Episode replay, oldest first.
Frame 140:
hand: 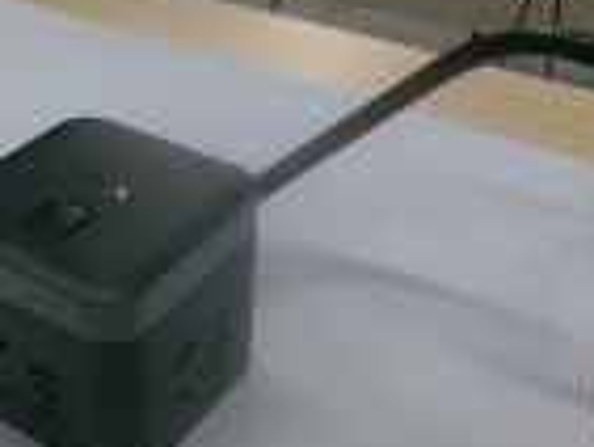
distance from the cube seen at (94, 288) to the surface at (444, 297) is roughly 13 centimetres
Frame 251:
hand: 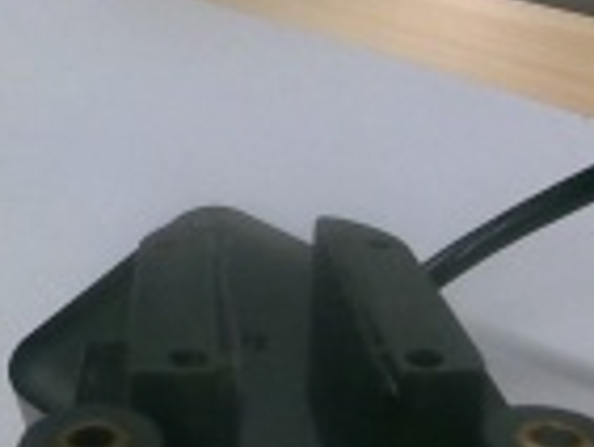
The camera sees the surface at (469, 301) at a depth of 25 centimetres.
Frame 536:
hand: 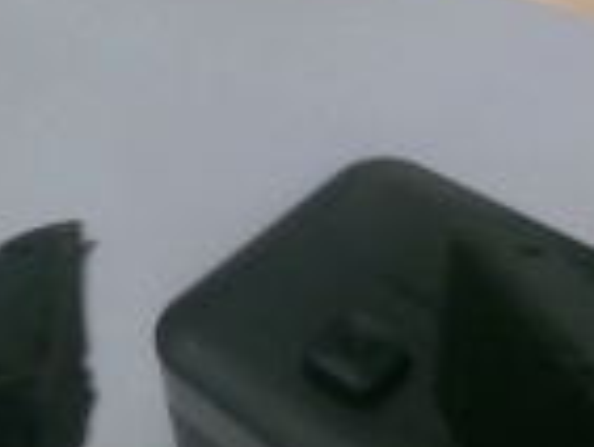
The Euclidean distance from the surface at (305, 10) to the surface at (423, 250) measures 19 centimetres.
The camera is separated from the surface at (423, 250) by 15 centimetres.
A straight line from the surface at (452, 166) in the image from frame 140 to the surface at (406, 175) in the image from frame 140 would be 2 centimetres long.
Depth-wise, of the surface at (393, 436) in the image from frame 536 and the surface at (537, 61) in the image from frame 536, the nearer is the surface at (393, 436) in the image from frame 536.
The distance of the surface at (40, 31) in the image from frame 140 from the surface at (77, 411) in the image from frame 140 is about 26 centimetres.
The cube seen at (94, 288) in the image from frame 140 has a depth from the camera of 18 centimetres.
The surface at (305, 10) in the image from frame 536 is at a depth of 32 centimetres.
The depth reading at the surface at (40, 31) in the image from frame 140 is 42 centimetres.
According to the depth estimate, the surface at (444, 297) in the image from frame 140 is 28 centimetres from the camera.
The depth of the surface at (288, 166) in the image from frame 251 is 30 centimetres.
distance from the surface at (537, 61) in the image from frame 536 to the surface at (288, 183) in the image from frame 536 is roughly 9 centimetres
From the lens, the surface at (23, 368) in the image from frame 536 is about 7 centimetres away.
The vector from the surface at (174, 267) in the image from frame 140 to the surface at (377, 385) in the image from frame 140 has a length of 8 centimetres.
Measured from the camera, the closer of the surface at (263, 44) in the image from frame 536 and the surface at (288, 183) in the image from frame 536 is the surface at (288, 183) in the image from frame 536.
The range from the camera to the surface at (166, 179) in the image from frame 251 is 29 centimetres.
